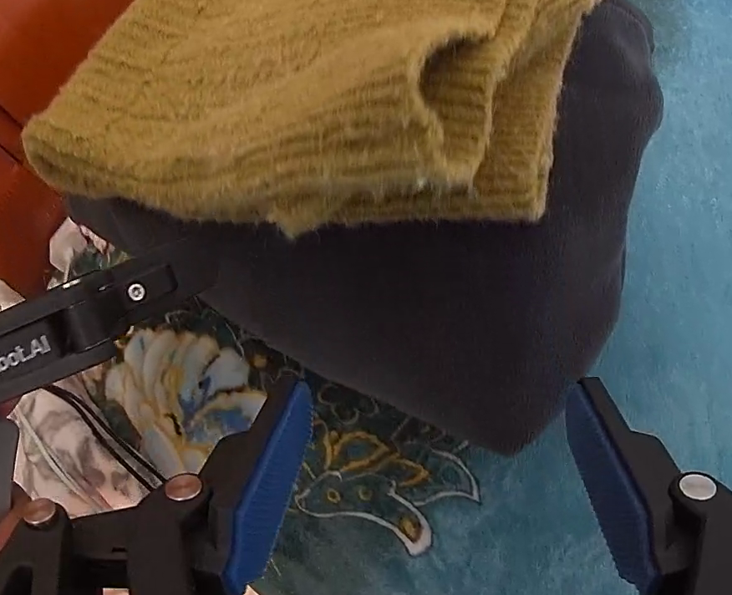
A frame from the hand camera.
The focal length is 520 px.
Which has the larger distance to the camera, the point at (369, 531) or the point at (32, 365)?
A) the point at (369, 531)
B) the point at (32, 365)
A) the point at (369, 531)
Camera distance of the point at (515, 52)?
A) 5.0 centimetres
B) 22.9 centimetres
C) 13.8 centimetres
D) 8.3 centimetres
C) 13.8 centimetres
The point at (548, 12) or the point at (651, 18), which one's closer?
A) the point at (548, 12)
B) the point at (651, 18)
A) the point at (548, 12)
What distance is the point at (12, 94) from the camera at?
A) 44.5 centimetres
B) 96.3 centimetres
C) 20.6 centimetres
A) 44.5 centimetres
